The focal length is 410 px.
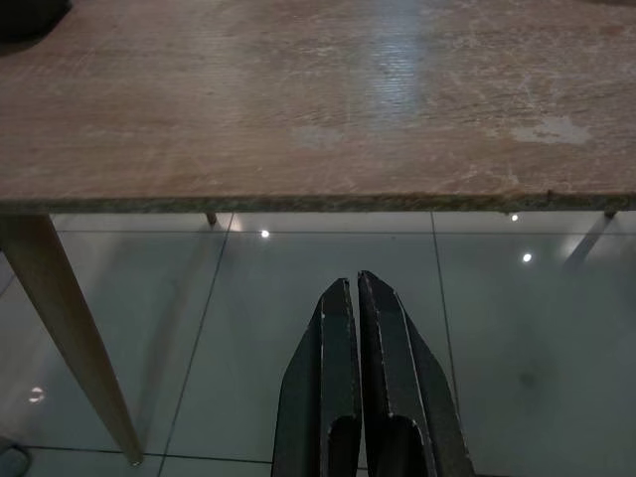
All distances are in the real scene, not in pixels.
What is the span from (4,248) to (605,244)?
49.70 inches

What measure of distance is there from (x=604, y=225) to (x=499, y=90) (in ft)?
3.822

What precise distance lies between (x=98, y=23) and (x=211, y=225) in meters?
0.974

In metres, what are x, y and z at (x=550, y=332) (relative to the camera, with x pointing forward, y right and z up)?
(0.914, 0.518, -0.211)

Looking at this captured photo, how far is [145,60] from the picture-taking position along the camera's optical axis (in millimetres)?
235

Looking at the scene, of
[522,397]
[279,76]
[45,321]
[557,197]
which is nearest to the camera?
[557,197]

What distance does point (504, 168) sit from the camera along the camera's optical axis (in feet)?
0.519

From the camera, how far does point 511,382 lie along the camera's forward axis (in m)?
0.848

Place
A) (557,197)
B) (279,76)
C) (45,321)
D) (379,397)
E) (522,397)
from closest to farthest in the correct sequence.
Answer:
1. (379,397)
2. (557,197)
3. (279,76)
4. (45,321)
5. (522,397)

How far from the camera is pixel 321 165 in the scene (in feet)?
0.538

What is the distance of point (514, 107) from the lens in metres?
0.186

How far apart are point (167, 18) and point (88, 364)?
42.5cm

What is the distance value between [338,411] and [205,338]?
3.155ft

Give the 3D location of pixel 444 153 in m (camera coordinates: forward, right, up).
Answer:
(0.166, 0.051, 0.035)

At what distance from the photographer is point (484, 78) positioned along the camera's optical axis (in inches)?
8.00

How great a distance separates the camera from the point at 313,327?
0.275ft

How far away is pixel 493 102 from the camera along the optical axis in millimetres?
190

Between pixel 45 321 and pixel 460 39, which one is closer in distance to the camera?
pixel 460 39

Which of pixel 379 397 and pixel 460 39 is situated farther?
pixel 460 39

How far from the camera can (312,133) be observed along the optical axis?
7.05 inches

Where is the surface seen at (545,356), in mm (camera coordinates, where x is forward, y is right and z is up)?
(879, 488, -255)

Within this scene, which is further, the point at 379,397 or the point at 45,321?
the point at 45,321

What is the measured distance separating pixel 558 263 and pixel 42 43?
1.140 metres
